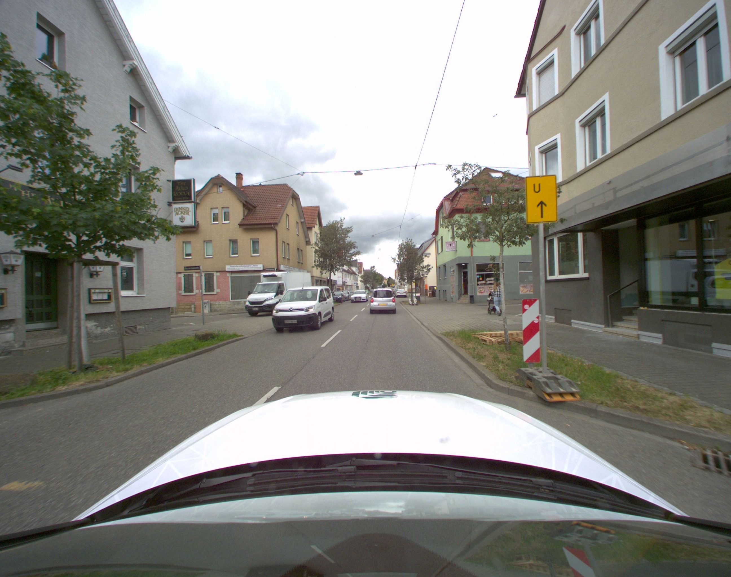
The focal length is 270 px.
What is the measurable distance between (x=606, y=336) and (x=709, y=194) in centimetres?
368

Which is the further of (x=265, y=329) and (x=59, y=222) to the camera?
(x=265, y=329)

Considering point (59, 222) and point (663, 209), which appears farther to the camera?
point (663, 209)

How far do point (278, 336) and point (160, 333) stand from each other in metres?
5.13

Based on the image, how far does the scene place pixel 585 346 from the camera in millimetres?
6304

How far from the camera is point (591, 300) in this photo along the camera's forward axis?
8.23m

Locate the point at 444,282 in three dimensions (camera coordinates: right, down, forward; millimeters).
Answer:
(7927, -448, 29188)

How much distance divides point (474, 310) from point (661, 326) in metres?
10.8

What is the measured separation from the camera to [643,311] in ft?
21.6

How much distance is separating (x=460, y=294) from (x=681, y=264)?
559 inches

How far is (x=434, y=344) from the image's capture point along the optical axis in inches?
301

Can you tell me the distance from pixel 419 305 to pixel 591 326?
51.4 feet

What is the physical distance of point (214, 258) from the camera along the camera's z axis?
956 inches

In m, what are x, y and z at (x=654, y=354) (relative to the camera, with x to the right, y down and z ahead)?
(5.61, 1.32, 5.41)

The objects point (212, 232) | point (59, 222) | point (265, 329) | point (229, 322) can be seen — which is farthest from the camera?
point (212, 232)

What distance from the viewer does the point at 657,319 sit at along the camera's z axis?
20.6ft

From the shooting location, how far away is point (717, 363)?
4640 mm

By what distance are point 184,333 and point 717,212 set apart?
16332mm

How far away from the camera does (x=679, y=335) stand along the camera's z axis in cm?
586

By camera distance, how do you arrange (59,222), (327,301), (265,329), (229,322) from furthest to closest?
1. (229,322)
2. (327,301)
3. (265,329)
4. (59,222)

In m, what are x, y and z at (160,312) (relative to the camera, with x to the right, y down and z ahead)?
(-9.00, 1.08, 11.72)

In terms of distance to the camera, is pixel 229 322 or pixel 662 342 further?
pixel 229 322

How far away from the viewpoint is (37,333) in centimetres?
774
